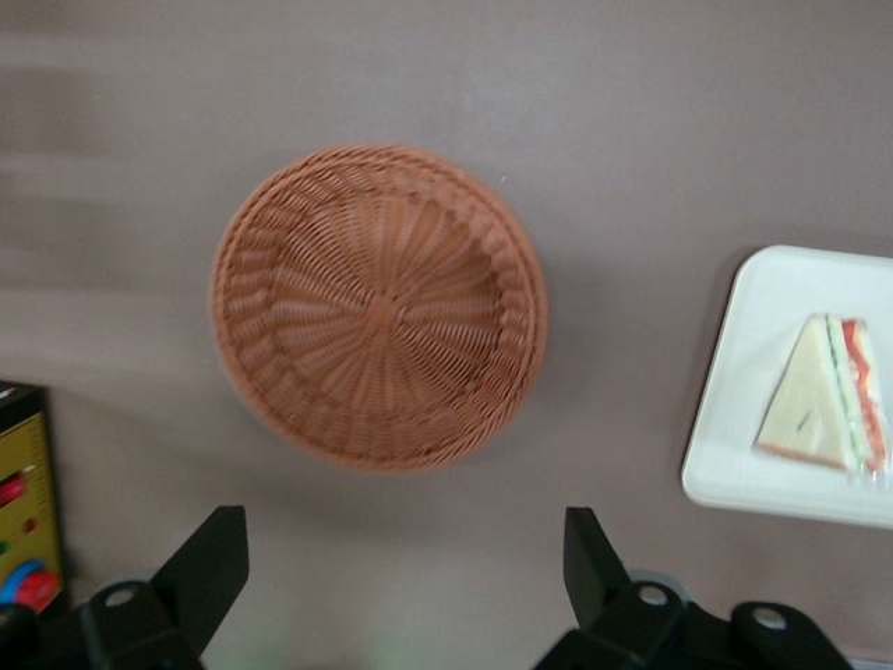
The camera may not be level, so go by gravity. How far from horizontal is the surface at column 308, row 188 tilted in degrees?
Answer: 56 degrees
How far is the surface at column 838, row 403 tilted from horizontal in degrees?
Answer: 1 degree
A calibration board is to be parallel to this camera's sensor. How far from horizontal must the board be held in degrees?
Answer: 17 degrees
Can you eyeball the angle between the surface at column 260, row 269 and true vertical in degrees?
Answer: 36 degrees
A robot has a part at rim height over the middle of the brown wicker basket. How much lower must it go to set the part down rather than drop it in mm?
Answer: 46mm
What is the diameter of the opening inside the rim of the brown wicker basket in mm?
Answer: 275mm
